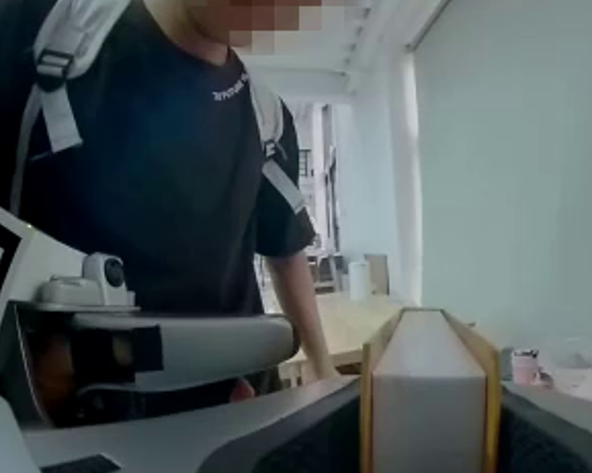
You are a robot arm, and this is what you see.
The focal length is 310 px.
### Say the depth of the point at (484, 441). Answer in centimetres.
6.3 cm

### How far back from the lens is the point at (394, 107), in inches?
79.8 in

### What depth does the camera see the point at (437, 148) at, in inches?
67.8 in

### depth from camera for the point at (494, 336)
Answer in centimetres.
121.7 cm

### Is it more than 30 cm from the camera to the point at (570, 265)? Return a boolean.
true

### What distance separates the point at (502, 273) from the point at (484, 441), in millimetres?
1396 mm

